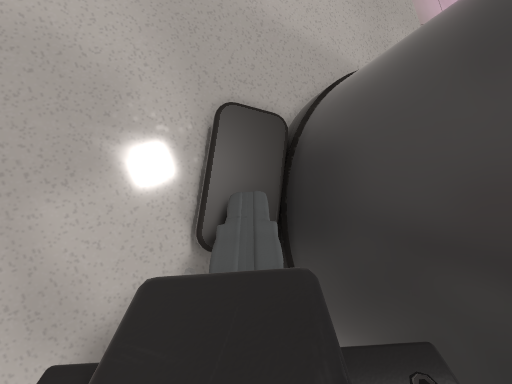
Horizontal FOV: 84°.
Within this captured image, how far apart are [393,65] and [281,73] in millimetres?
107

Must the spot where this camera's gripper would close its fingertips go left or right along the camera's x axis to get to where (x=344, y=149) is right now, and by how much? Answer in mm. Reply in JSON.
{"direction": "right", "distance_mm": 47}

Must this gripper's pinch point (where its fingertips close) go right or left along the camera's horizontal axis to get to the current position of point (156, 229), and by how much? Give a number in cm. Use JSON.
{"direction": "left", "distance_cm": 5.7}

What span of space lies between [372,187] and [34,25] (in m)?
0.202

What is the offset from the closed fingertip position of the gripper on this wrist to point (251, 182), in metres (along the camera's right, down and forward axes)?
(0.001, -0.013, 0.007)

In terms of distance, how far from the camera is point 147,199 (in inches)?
6.88

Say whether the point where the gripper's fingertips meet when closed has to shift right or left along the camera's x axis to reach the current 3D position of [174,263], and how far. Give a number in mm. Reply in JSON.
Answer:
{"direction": "left", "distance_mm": 47}

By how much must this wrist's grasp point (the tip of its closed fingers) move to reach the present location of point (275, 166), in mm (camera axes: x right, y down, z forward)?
(17, -24, 13)

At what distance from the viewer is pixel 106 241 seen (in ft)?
0.537

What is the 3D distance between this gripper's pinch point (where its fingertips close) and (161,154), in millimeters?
65

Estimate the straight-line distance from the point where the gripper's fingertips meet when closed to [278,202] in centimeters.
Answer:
2.2

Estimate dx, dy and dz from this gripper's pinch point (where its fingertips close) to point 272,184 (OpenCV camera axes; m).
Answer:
(0.015, -0.012, 0.011)

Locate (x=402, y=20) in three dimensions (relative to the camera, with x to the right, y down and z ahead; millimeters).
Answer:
(147, -172, 285)

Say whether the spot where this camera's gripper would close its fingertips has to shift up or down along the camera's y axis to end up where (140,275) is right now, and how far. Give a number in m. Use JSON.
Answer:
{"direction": "down", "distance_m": 0.042}

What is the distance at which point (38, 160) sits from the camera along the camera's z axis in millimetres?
155

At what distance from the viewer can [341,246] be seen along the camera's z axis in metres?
0.133

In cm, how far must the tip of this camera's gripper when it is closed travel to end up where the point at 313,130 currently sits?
6.1

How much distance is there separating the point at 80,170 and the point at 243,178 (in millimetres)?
94

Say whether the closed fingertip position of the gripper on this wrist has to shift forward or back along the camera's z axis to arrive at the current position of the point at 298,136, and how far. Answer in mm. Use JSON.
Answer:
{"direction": "forward", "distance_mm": 23}

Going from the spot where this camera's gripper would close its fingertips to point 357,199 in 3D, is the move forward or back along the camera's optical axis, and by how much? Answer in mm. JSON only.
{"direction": "back", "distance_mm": 46}
